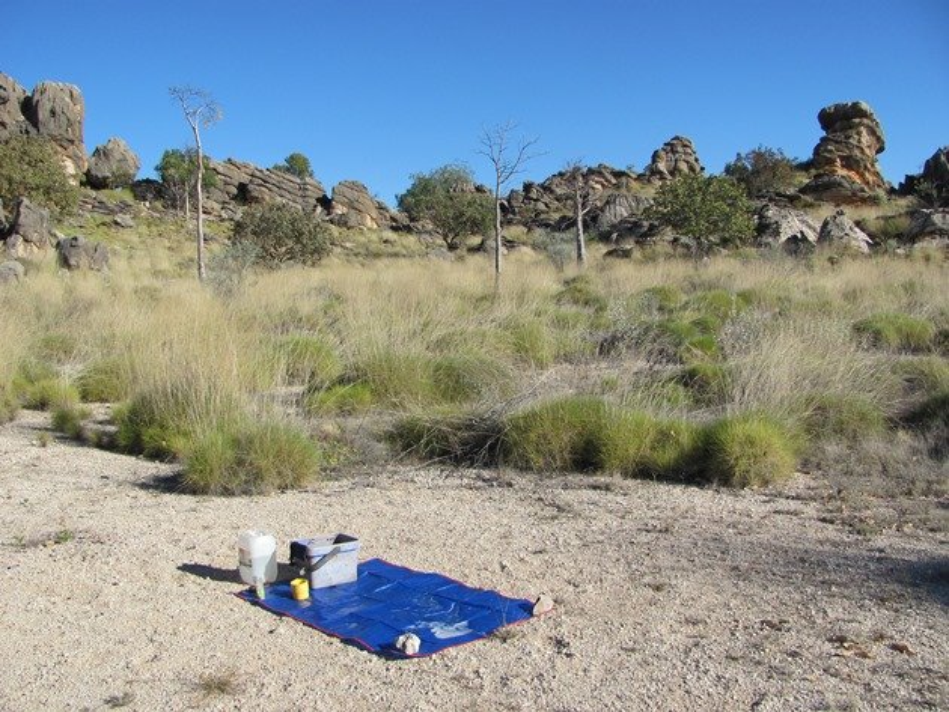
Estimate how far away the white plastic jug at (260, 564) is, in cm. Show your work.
Edge pixels: (258, 530), (260, 598)
Physical span ≈ 33.4 cm
Span in pixels = √((260 − 258)² + (598 − 530)²) = 68 px
Focal length ≈ 980 px
Depth = focal length × physical span / span in pixels = 980 × 33.4 / 68 = 481.4 cm
